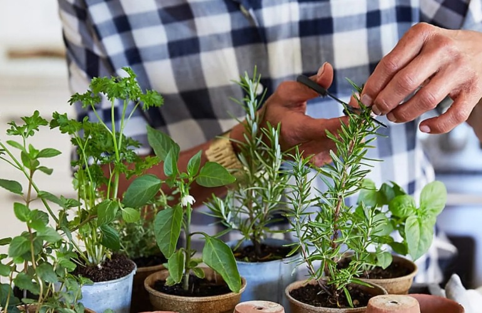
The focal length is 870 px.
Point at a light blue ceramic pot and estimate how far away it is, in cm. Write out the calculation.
Pixel: (267, 275)
Edges: (250, 241), (287, 312)
Size in pixels = √((287 − 250)² + (312 − 241)²) = 80 px
Physical size ≈ 8.0 cm
Distance = focal length × physical size / size in pixels = 870 × 8.0 / 80 = 87.0 cm
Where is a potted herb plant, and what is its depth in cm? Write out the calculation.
Pixel: (258, 205)
Edges: (254, 70), (263, 299)
Size in pixels = √((263 − 254)² + (299 − 70)²) = 229 px
Physical size ≈ 24.1 cm
Distance = focal length × physical size / size in pixels = 870 × 24.1 / 229 = 91.6 cm
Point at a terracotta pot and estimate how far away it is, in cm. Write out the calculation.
Pixel: (397, 281)
Edges: (383, 287), (416, 266)
Size in pixels = √((416 − 383)² + (287 − 266)²) = 39 px
Physical size ≈ 3.9 cm
Distance = focal length × physical size / size in pixels = 870 × 3.9 / 39 = 87.0 cm
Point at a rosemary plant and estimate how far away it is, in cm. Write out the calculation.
Pixel: (335, 211)
Edges: (329, 300), (353, 84)
Size in pixels = √((353 − 329)² + (300 − 84)²) = 217 px
Physical size ≈ 20.1 cm
Distance = focal length × physical size / size in pixels = 870 × 20.1 / 217 = 80.6 cm
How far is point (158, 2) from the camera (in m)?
1.355
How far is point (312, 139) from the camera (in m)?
0.931
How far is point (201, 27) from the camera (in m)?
1.352
